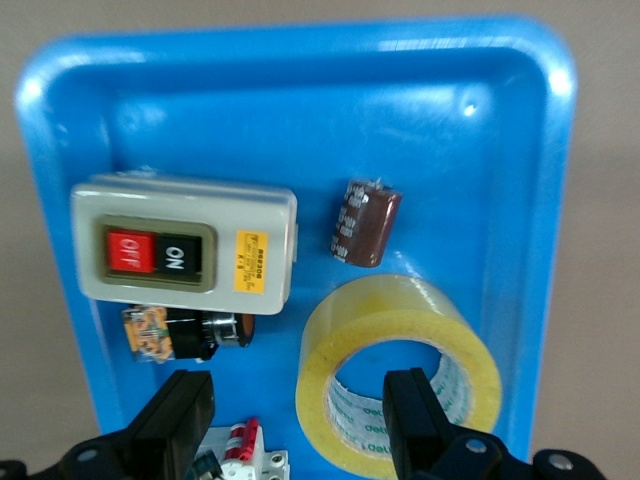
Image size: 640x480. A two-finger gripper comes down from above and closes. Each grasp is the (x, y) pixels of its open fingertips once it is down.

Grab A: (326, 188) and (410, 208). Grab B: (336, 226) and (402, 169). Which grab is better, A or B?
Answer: A

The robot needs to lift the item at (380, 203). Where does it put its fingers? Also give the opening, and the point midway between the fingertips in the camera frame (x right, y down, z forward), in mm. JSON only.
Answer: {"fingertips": [[321, 205], [406, 217]], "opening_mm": 49, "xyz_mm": [23, -18, 220]}

